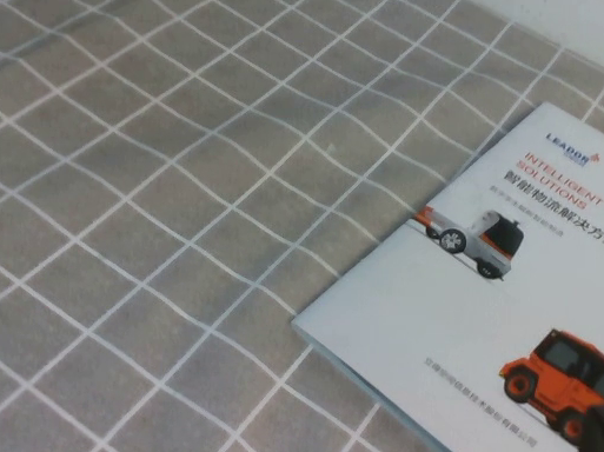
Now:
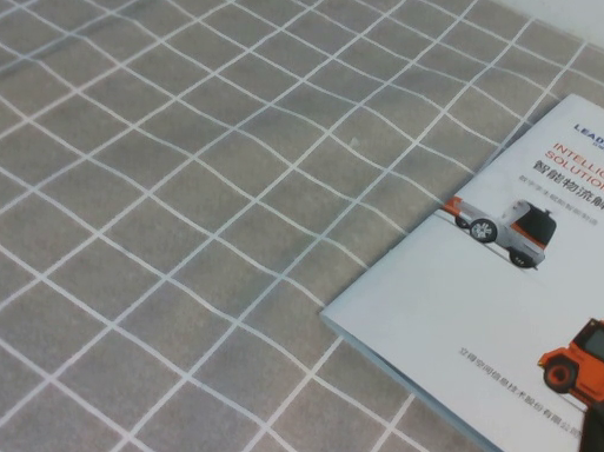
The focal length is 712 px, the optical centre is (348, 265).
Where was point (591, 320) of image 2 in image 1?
[552, 331]
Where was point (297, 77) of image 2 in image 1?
[276, 79]
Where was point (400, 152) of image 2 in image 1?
[376, 159]
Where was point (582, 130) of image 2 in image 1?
[553, 139]
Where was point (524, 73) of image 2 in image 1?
[501, 79]
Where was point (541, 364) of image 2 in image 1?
[502, 374]
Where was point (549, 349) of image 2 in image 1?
[510, 359]
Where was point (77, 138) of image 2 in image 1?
[56, 140]
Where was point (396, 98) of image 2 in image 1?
[373, 103]
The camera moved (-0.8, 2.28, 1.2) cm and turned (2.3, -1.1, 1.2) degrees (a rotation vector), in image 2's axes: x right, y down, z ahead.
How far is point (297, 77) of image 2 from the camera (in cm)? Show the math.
In image 1: (276, 79)
Lens distortion: small
With the camera's turn undone = (276, 79) rotated by (-2.3, 1.1, -1.2) degrees = (287, 111)
Shift in y = 111 − 77 = 34 px
Pixels from centre = 111 − 265 = -154 px
Depth = (focal length × move down − pixels from centre × move ahead) / shift = (712 × 2.28 − (-154) × 1.2) / 34 = (1623.36 − (-184.8)) / 34 = 1808.16 / 34 = 53.2 cm
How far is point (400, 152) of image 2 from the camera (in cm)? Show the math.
In image 1: (376, 159)
Lens distortion: small
With the camera's turn undone = (376, 159) rotated by (-2.3, 1.1, -1.2) degrees = (388, 187)
Shift in y = 187 − 152 = 35 px
Pixels from centre = 187 − 265 = -78 px
Depth = (focal length × move down − pixels from centre × move ahead) / shift = (712 × 2.28 − (-78) × 1.2) / 35 = (1623.36 − (-93.6)) / 35 = 1716.96 / 35 = 49.1 cm
